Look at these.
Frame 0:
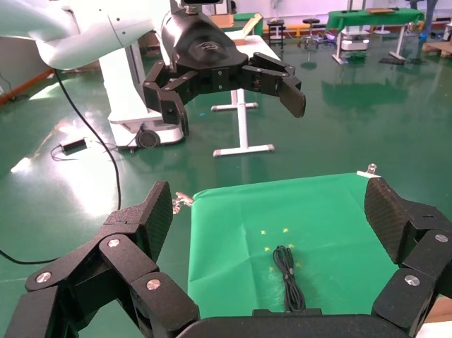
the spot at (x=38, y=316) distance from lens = 7.7 centimetres.
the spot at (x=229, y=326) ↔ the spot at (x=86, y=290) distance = 5.1 centimetres.
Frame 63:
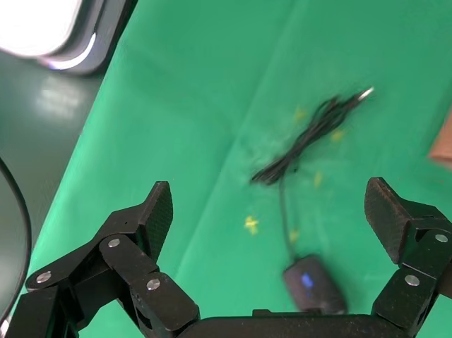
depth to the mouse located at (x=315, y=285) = 36.4 centimetres.
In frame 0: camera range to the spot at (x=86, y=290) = 9.4 centimetres.
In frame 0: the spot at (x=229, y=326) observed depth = 6.7 centimetres.
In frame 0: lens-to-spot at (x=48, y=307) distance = 7.9 centimetres.
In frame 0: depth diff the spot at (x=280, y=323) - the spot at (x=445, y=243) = -2.5 centimetres.
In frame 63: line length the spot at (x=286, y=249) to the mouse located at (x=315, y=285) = 5.6 centimetres.
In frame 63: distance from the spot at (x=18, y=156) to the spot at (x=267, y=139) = 29.0 centimetres.
